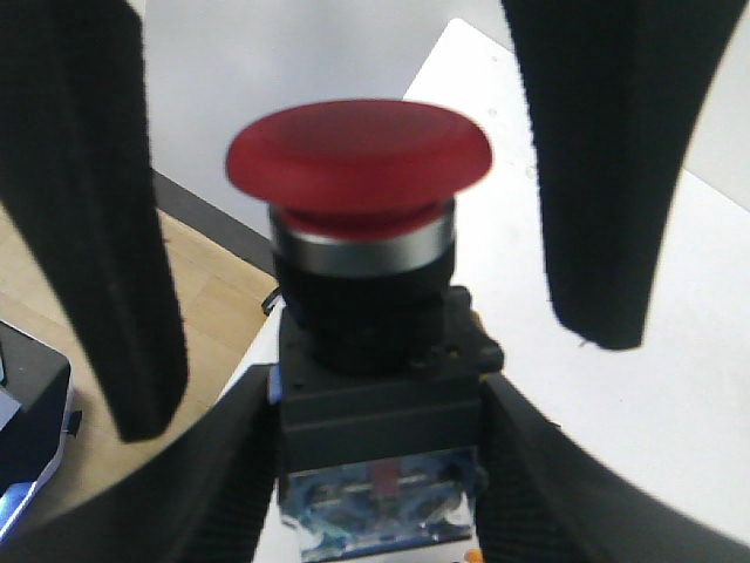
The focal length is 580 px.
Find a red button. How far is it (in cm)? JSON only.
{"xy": [353, 169], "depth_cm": 7.2}
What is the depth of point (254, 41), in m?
0.809
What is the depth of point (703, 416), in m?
0.509
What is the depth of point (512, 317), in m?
0.485
